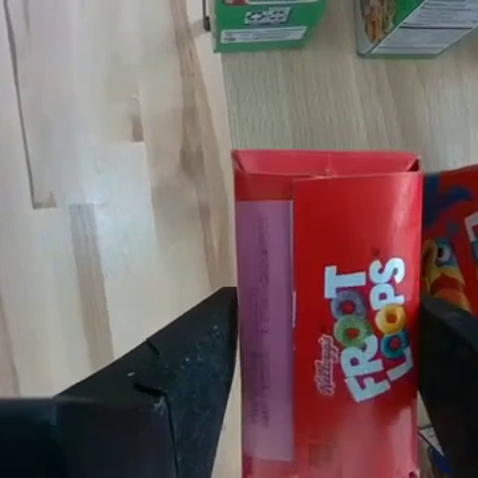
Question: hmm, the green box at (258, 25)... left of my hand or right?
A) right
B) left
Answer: B) left

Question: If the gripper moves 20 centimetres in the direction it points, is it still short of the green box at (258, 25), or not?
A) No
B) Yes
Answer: A) No

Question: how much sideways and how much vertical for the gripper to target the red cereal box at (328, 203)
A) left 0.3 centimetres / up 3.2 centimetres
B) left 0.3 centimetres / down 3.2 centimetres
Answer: A) left 0.3 centimetres / up 3.2 centimetres

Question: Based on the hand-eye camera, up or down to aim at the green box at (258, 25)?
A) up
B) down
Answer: A) up

